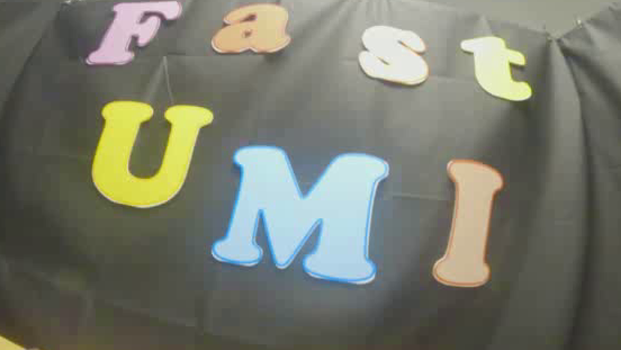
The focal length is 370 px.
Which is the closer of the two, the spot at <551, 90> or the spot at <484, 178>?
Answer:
The spot at <484, 178>.
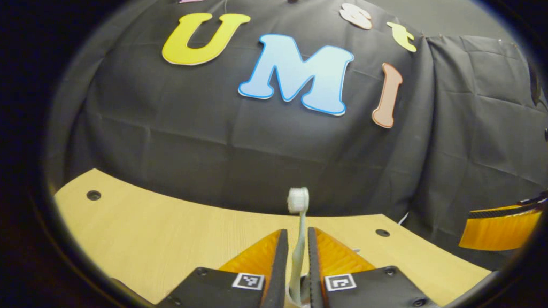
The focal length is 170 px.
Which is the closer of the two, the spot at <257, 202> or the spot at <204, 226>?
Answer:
The spot at <204, 226>.
